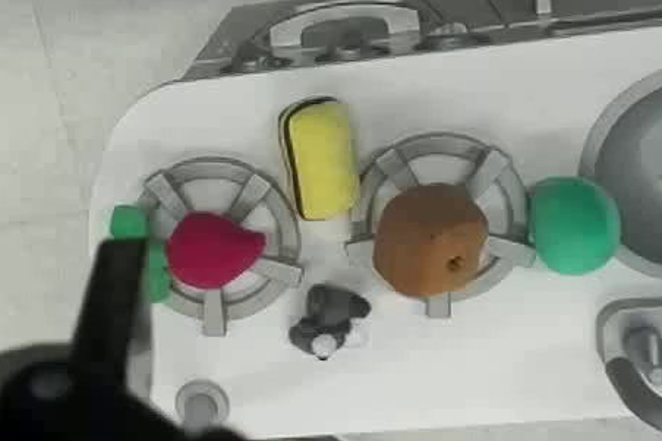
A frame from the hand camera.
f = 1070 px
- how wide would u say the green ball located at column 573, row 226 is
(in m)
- 0.068 m
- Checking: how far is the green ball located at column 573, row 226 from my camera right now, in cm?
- 74.7 cm
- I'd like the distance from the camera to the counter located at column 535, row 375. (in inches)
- 33.5 in
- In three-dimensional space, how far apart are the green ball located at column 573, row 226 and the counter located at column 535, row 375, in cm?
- 16.1 cm
